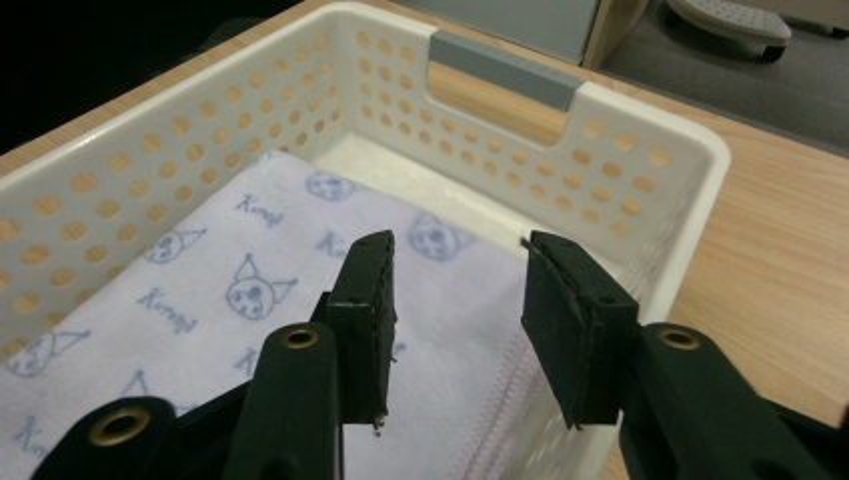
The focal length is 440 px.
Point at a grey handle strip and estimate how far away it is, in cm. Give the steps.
Pixel: (525, 77)
Endpoints: (496, 85), (508, 54)
Span in the image = sqrt((508 - 496)^2 + (85 - 54)^2) = 33 px
Real span: about 1.5 cm
Depth = focal length * real span / span in the image = 440 * 1.5 / 33 = 20.0 cm
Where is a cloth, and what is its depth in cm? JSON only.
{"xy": [161, 339], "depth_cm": 16.9}
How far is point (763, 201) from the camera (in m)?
0.26
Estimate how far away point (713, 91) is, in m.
1.30
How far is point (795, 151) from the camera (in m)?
0.29
